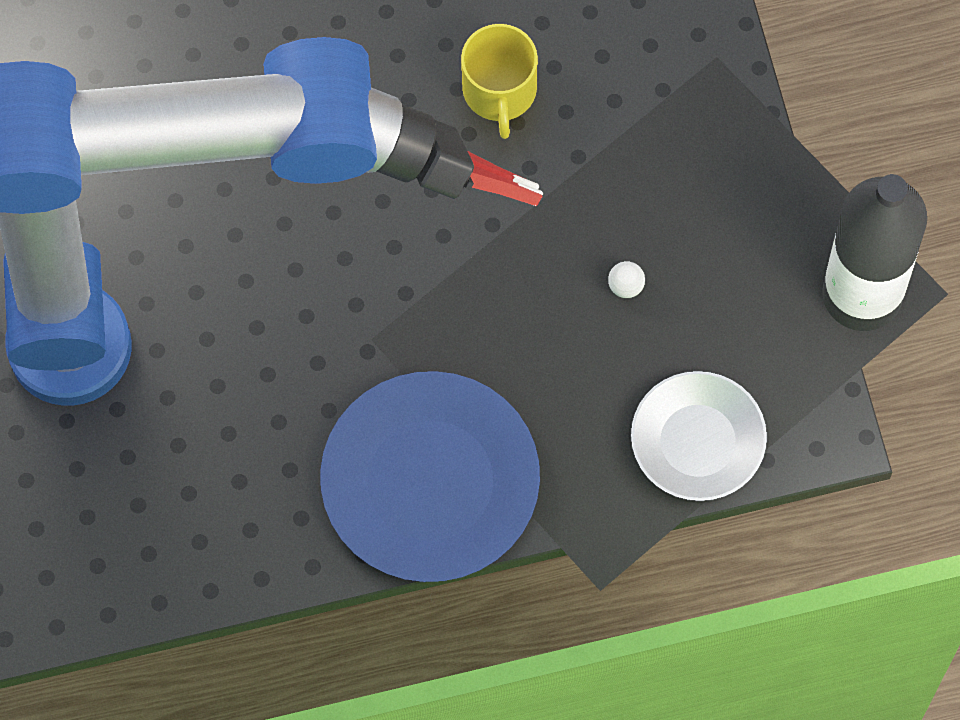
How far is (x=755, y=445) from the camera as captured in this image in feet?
12.062

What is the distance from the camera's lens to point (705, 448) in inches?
145.24

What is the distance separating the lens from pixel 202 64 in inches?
151.32

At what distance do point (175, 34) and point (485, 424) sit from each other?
58.0 cm

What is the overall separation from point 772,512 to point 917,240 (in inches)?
44.93

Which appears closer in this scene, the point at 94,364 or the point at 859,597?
the point at 859,597

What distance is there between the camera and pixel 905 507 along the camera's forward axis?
15.123 ft

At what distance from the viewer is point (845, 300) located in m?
3.668

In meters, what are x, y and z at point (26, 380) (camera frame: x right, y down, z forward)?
(-0.487, 0.022, 3.690)

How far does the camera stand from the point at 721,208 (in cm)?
378.2

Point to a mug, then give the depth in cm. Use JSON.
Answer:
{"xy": [499, 73], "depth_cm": 383.2}

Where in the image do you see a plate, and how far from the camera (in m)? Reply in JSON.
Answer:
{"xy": [698, 435], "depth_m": 3.694}

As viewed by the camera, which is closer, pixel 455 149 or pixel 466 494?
pixel 455 149

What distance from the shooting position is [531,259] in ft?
12.352

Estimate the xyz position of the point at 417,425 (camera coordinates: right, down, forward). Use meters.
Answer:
(-0.067, 0.071, 3.701)

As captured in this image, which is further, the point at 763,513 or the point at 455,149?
the point at 763,513

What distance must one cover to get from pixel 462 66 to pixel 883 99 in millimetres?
1196

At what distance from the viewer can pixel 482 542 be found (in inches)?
143.67

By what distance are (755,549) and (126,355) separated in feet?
3.906
